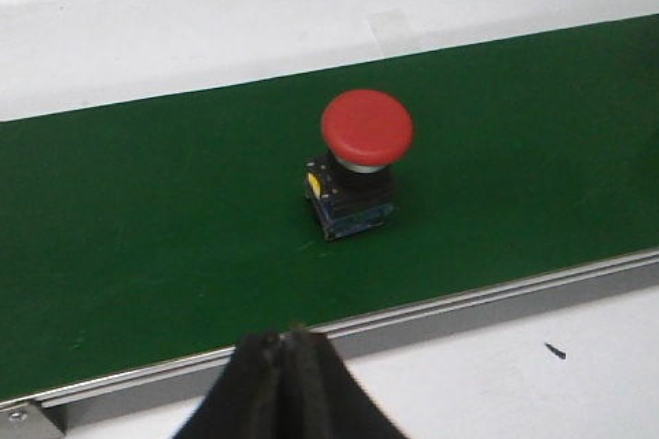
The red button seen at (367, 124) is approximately 0.04 m in width.
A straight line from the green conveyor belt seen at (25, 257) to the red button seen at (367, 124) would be 0.17 m long.
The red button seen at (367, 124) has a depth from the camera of 0.28 m.
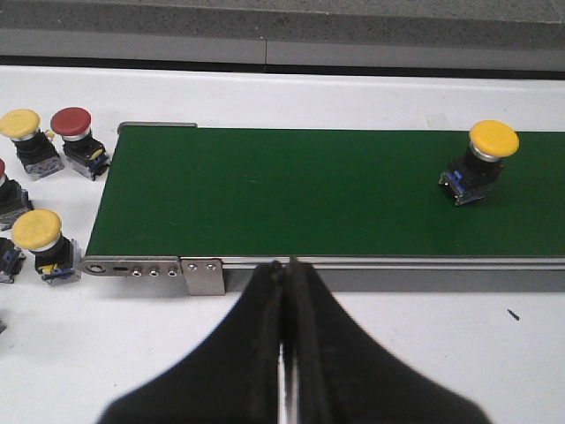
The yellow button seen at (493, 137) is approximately 0.04 m in width.
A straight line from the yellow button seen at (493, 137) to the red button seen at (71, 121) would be 0.39 m long.
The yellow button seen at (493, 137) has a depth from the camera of 0.35 m.
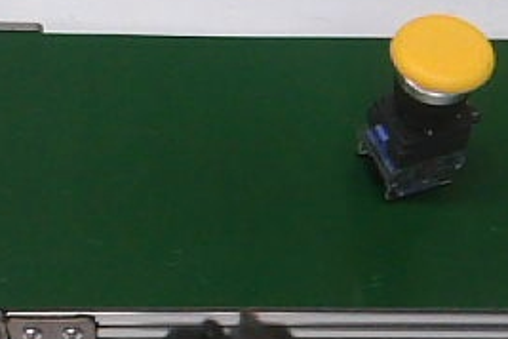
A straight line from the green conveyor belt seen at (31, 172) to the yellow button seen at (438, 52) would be 0.17 m long.
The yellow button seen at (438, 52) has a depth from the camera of 0.35 m.
